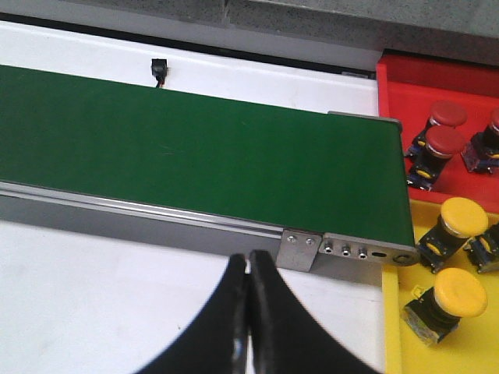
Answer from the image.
Prompt: How much is the width of the yellow button at <460, 294>?
A. 13.9 cm
B. 1.9 cm
C. 7.1 cm
D. 3.6 cm
Response: D.

Prompt: depth of the red tray at <411, 82>
A. 79.4 cm
B. 114.1 cm
C. 55.2 cm
D. 164.0 cm
Response: C.

Prompt: camera to the yellow tray at <468, 350> distance pls
A. 51.8 cm
B. 33.2 cm
Response: B.

